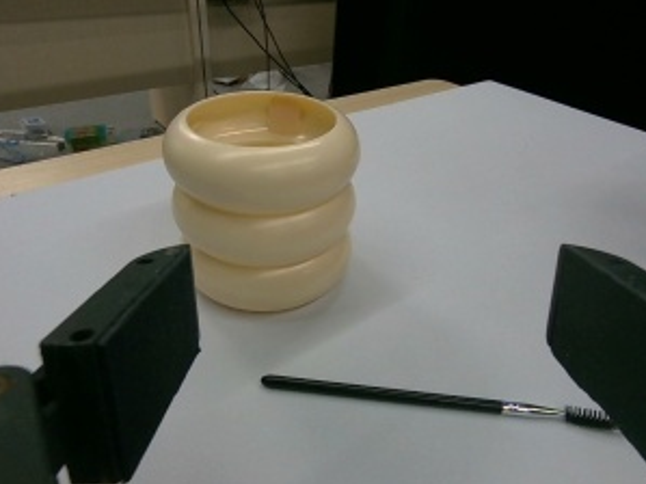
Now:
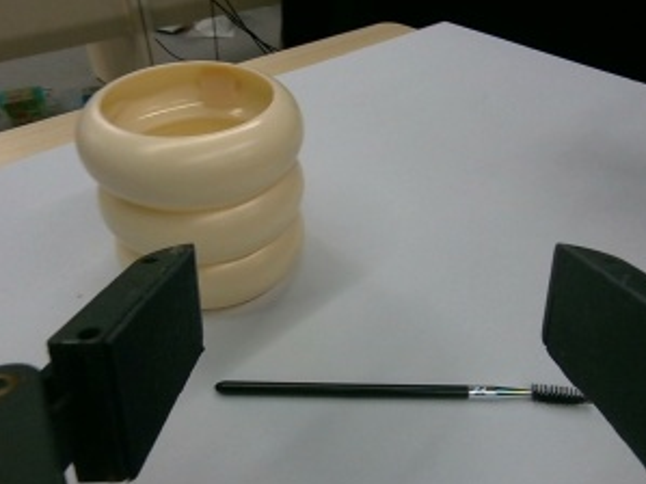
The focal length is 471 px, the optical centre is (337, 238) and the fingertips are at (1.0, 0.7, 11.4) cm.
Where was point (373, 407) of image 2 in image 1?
[409, 413]
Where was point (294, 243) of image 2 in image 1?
[342, 259]
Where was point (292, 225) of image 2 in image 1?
[341, 242]
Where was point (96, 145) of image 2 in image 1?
[179, 151]
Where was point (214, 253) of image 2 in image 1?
[268, 258]
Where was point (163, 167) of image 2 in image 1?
[236, 171]
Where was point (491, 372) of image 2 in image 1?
[527, 392]
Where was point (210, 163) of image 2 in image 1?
[276, 172]
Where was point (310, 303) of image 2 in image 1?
[353, 315]
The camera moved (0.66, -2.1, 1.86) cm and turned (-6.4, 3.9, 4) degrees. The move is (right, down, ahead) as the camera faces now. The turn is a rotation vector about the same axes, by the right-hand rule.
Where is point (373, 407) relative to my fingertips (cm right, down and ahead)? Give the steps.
Match in image 1: (409, 413)
Lens distortion: small
With the camera's turn undone = (409, 413) rotated by (6.4, -3.9, -4) degrees = (384, 350)
Disparity in y = 350 - 407 = -57 px
Pixels from centre = 350 - 238 = 112 px
Depth = (focal length * move down - pixels from centre * move ahead) / disparity = (471 * (-2.1) - 112 * 1.86) / (-57) = (-989.1 - 208.32) / (-57) = -1197.42 / (-57) = 21.0 cm
Right of the camera = (x - centre x) * depth / focal length = (373 - 337) * 21.0 / 471 = 1.6 cm
Down from the camera = (y - centre y) * depth / focal length = (407 - 238) * 21.0 / 471 = 7.5 cm
Offset = (right, down, depth) - fingertips = (1.6, 7.5, 21.0) - (1.0, 0.7, 11.4) = (0.6, 6.8, 9.6) cm
Between the fingers? no
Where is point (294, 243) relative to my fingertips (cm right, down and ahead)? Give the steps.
Match in image 1: (342, 259)
Lens distortion: small
With the camera's turn undone = (342, 259) rotated by (6.4, -3.9, -4) degrees = (310, 207)
Disparity in y = 207 - 243 = -36 px
Pixels from centre = 207 - 238 = -31 px
Depth = (focal length * move down - pixels from centre * move ahead) / disparity = (471 * (-2.1) - (-31) * 1.86) / (-36) = (-989.1 - (-57.66)) / (-36) = -931.44 / (-36) = 25.9 cm
Right of the camera = (x - centre x) * depth / focal length = (294 - 337) * 25.9 / 471 = -2.4 cm
Down from the camera = (y - centre y) * depth / focal length = (243 - 238) * 25.9 / 471 = 0.3 cm
Offset = (right, down, depth) - fingertips = (-2.4, 0.3, 25.9) - (1.0, 0.7, 11.4) = (-3.4, -0.4, 14.5) cm
Between the fingers? no
